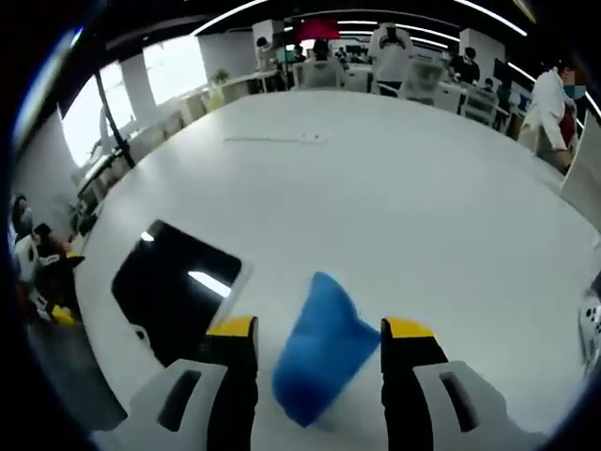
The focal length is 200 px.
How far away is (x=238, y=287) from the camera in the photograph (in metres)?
0.195

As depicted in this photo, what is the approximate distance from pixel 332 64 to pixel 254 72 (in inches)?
121.56

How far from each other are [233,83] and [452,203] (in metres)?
4.174

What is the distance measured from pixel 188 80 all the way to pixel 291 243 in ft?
18.049

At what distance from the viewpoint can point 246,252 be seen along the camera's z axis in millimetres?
225

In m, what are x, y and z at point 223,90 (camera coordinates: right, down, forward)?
(-1.629, -2.612, 2.764)

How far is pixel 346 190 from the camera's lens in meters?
0.281

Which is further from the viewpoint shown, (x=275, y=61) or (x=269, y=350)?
(x=275, y=61)

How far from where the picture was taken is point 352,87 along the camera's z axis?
2009 millimetres

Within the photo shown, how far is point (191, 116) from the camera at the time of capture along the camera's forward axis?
3.306m

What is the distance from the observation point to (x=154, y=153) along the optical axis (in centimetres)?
56.0

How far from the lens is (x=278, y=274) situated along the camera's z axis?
203 millimetres

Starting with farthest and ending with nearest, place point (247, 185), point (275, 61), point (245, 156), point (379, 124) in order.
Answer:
point (275, 61)
point (379, 124)
point (245, 156)
point (247, 185)

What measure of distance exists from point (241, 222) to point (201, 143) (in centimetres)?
42.3

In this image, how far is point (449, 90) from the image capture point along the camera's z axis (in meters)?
1.517

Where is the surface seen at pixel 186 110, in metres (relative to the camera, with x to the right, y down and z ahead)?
(-2.800, -2.694, 3.191)

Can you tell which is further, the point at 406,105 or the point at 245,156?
the point at 406,105
